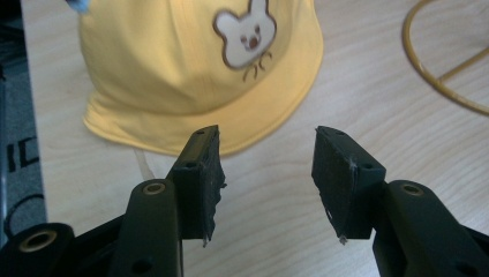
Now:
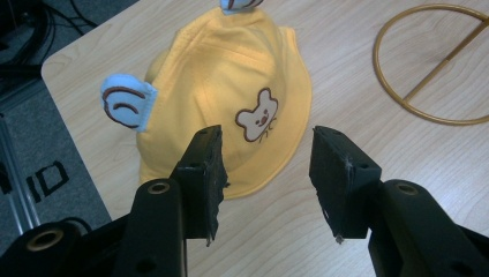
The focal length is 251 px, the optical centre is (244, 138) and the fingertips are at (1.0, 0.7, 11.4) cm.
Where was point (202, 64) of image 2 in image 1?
out of view
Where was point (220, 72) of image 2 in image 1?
out of view
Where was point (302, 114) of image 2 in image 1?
[307, 75]
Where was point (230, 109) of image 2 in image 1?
[208, 5]
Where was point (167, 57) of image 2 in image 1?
out of view
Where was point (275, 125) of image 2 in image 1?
[269, 68]
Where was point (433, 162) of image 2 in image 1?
[470, 158]
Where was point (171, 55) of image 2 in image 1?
out of view
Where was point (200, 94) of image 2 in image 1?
out of view
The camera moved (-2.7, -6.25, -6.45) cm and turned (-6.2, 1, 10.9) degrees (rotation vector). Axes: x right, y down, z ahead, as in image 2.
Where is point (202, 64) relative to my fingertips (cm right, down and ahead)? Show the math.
Same point in image 1: out of view, so can't triangulate
Depth by eye: about 19.4 cm
Right of the camera = (x - centre x) * depth / focal length = (202 - 244) * 19.4 / 251 = -3.2 cm
Down from the camera = (y - centre y) * depth / focal length = (64 - 138) * 19.4 / 251 = -5.7 cm
From the fingertips = (right, down, depth) - fingertips = (-3.2, -5.7, 19.4) - (1.0, 0.7, 11.4) = (-4.2, -6.4, 8.0) cm
If I closed now, would that point be between the fingertips? no
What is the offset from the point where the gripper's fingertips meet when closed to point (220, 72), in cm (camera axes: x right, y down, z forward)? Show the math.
Same point in image 1: out of view, so can't triangulate
Depth by eye: about 20.1 cm
Right of the camera = (x - centre x) * depth / focal length = (220 - 244) * 20.1 / 251 = -1.9 cm
Down from the camera = (y - centre y) * depth / focal length = (72 - 138) * 20.1 / 251 = -5.3 cm
From the fingertips = (right, down, depth) - fingertips = (-1.9, -5.3, 20.1) - (1.0, 0.7, 11.4) = (-2.9, -6.0, 8.7) cm
If I closed now, would that point be between the fingertips? no
